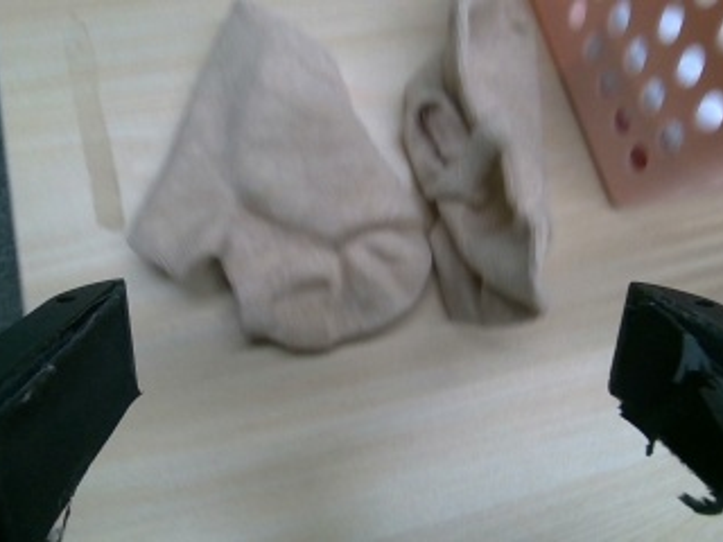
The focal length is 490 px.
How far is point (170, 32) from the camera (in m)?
0.190
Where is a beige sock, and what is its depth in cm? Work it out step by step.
Position in the image: (279, 197)
Endpoints: (181, 128), (429, 273)
Size in the image = √((429 - 181)² + (273 - 128)²) = 287 px
Actual size ≈ 10.6 cm
Distance = focal length × actual size / size in the image = 490 × 10.6 / 287 = 18.1 cm
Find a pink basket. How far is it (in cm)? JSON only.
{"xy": [681, 71], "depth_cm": 14.5}
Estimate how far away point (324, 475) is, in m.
0.161
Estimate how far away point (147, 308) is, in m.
0.168
